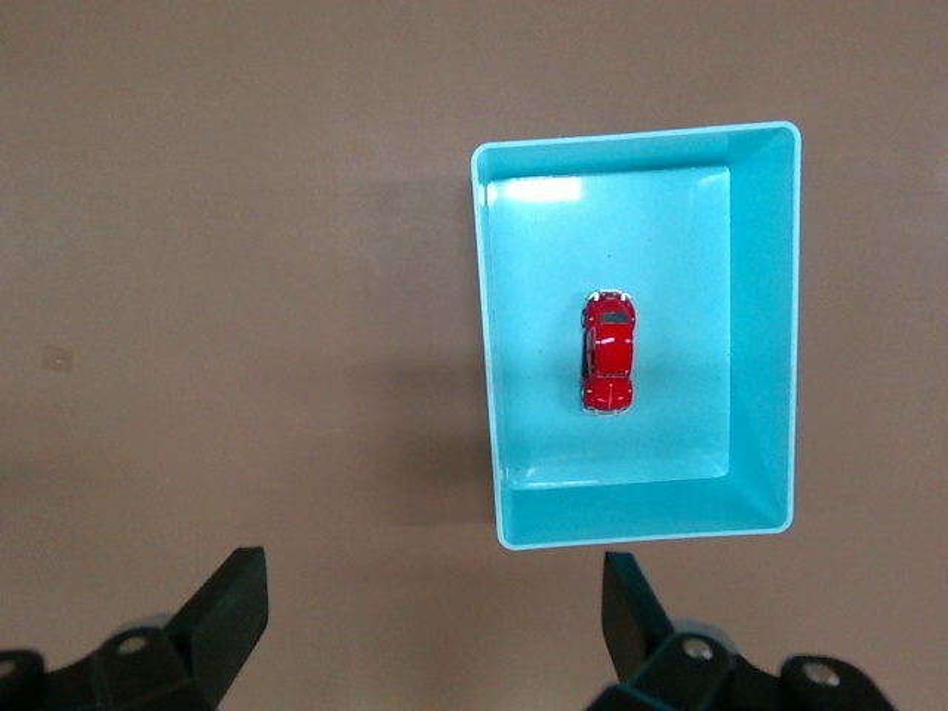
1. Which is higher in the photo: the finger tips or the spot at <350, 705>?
the finger tips
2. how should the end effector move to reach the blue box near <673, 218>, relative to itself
7.6 in right, 5.7 in up and 14.8 in forward
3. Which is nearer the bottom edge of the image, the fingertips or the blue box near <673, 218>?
the fingertips
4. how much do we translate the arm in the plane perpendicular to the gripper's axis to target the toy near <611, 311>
5.2 in right and 2.4 in up
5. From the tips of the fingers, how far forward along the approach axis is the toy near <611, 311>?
roughly 13.8 in
